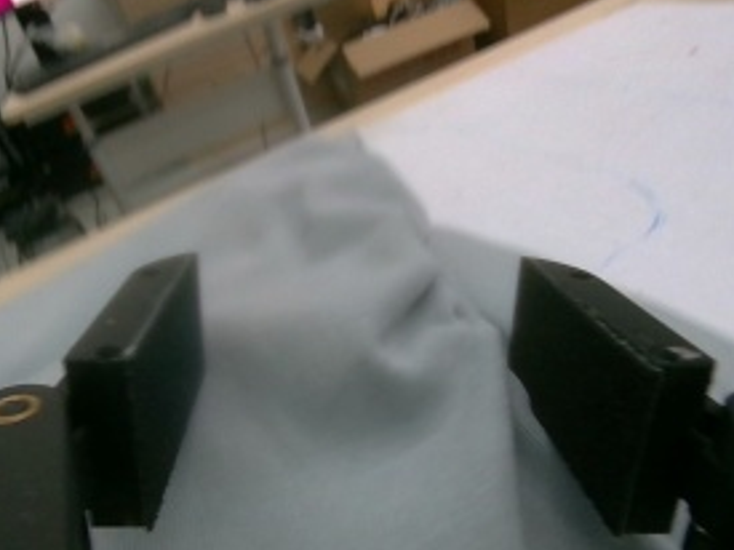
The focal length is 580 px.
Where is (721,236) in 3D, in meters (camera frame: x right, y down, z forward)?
(0.114, -0.013, 0.201)

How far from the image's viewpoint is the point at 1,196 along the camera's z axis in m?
2.319

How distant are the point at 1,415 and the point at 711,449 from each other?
0.081 metres

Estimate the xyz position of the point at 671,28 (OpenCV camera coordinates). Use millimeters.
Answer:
(181, -148, 370)

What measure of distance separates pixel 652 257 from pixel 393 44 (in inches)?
82.53

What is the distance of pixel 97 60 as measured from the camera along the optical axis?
3.950ft

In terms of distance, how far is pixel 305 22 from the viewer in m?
2.221

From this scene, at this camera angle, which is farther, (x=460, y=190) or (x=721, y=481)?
(x=460, y=190)

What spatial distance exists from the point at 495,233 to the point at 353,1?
7.613ft

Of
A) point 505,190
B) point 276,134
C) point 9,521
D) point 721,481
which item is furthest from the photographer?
point 276,134

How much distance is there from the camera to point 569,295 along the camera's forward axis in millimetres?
90

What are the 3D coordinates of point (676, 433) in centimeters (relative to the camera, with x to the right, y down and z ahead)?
(3.7, 1.9, 7.3)

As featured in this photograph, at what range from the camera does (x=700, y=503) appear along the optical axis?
7.1cm

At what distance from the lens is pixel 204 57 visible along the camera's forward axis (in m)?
2.153

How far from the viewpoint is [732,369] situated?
0.518 feet

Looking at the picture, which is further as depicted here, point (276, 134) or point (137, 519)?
point (276, 134)

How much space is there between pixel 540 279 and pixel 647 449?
32mm

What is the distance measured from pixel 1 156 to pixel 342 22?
1.640 m

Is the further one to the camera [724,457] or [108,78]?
[108,78]

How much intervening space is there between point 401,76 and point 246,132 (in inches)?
28.89

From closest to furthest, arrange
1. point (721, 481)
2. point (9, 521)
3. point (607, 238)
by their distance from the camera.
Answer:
1. point (9, 521)
2. point (721, 481)
3. point (607, 238)

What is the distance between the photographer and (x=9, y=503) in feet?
0.160

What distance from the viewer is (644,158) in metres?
0.253
